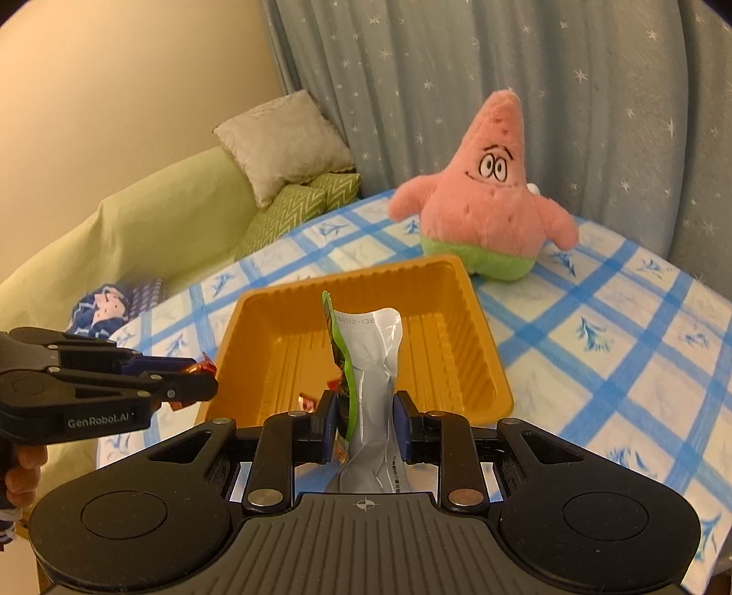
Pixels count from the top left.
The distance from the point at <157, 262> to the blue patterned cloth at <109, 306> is 12.2 inches.
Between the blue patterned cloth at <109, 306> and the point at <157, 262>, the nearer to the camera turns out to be the blue patterned cloth at <109, 306>.
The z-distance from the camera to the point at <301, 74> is 47.3 inches.
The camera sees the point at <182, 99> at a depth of 44.4 inches.
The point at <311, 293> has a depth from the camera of 15.9 inches.
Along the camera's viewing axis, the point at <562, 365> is 12.5 inches out.
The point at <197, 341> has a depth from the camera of 18.3 inches.
